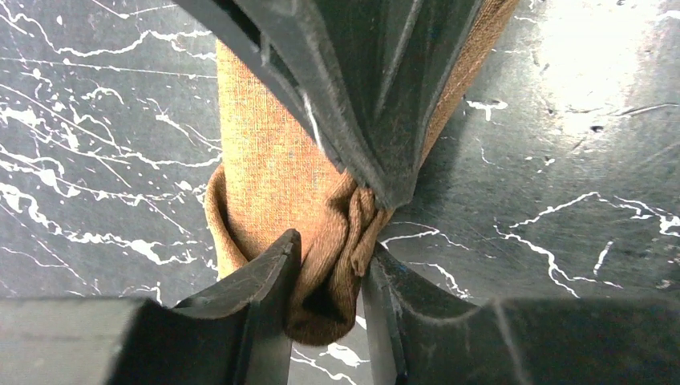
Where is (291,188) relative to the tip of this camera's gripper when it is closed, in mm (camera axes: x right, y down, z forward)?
(-19, -22, 29)

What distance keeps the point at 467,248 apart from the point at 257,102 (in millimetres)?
127

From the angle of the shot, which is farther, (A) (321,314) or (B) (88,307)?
(A) (321,314)

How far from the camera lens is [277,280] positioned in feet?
0.300

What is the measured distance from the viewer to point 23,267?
32.1 cm

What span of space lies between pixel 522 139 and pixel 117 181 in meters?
0.261

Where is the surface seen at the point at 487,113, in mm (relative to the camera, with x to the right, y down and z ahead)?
(69, -37, 154)

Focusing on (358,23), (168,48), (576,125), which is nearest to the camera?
(358,23)

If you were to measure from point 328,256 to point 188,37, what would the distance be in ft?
0.553

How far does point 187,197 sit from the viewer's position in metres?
0.229

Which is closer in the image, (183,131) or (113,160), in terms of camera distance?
(183,131)

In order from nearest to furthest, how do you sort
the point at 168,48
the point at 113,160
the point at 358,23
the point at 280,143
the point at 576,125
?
the point at 358,23 → the point at 576,125 → the point at 280,143 → the point at 168,48 → the point at 113,160

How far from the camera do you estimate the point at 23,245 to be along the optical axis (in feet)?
1.028

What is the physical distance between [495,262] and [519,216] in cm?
2.6

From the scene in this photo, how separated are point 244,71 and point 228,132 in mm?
32

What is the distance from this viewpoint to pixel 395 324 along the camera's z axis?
0.061 metres

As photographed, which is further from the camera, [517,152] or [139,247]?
[139,247]

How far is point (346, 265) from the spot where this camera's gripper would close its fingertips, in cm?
4.0

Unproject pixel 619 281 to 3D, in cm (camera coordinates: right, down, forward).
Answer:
(12.5, 3.8, 15.0)

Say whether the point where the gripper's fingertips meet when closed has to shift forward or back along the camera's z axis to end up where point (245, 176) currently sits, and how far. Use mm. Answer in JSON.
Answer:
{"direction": "forward", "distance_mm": 31}

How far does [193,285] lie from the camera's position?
0.245 meters

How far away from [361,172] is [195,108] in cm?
15.2

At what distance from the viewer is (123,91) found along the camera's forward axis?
0.230 meters

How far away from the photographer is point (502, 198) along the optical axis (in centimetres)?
16.0

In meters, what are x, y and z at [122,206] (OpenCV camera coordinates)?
(-0.156, 0.008, 0.254)

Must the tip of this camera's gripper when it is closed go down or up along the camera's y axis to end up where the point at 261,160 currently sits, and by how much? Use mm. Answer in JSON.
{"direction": "up", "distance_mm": 36}

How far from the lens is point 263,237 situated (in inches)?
7.26
